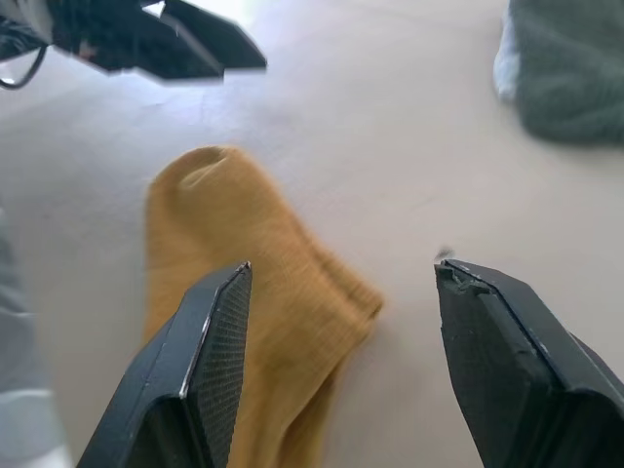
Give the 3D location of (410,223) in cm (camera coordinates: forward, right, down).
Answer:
(19.9, 5.4, -0.5)

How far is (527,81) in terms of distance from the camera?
23.9 cm

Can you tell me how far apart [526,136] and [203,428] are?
242 millimetres

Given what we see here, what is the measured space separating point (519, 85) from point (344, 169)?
126mm

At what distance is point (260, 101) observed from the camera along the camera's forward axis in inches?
11.93

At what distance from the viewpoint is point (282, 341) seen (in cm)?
14.5

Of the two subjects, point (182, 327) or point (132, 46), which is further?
point (132, 46)

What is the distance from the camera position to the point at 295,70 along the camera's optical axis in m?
0.33

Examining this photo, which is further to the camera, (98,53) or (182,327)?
(98,53)

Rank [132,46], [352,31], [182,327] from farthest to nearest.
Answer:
[352,31]
[132,46]
[182,327]

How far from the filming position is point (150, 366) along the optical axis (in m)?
0.06

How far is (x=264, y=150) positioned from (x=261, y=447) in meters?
0.18

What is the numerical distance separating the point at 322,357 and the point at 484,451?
0.07m

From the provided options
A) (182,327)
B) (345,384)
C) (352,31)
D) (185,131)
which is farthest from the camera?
(352,31)

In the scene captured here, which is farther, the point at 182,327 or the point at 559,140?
the point at 559,140

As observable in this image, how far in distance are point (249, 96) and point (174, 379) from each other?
286 mm

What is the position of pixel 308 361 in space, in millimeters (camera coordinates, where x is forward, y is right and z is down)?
(139, 1, 46)

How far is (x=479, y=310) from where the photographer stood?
75 mm

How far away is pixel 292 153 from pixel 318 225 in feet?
0.22

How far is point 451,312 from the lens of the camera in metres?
0.09

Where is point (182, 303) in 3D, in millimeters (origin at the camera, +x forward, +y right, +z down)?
(76, -24, 14)

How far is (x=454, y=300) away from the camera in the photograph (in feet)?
0.29

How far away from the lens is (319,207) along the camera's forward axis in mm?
218
